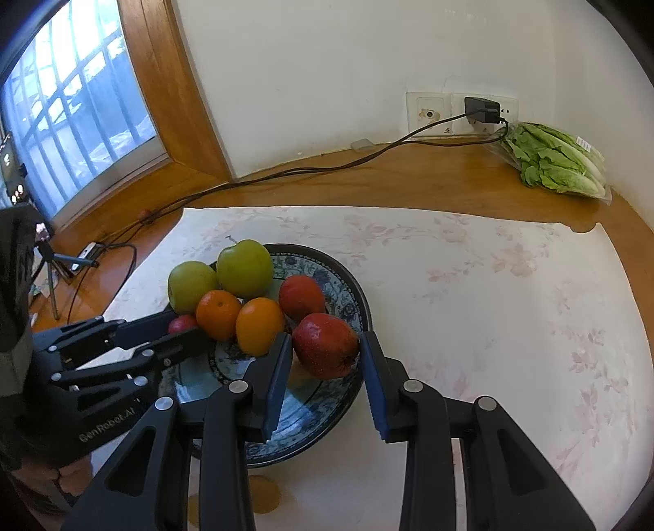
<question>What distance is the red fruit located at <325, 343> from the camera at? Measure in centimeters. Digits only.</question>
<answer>11.1</answer>
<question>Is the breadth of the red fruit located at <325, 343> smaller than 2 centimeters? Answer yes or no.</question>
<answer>no</answer>
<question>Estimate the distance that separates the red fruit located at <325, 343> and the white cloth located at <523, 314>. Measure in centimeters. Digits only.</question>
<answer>14.6</answer>
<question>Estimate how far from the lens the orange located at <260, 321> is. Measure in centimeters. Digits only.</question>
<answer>14.6</answer>
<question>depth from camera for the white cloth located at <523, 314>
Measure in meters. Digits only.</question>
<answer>0.141</answer>
